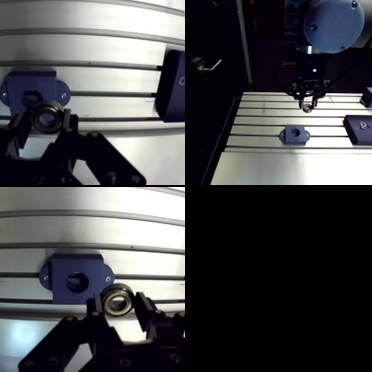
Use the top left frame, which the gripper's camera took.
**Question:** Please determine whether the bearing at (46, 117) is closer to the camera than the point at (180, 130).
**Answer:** Yes

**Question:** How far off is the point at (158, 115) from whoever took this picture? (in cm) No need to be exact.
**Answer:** About 35 centimeters

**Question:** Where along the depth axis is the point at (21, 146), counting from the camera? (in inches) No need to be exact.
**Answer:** About 5 inches

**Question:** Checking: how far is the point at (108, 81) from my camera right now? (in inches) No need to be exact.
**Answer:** About 12 inches

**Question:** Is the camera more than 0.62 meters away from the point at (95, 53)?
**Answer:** No

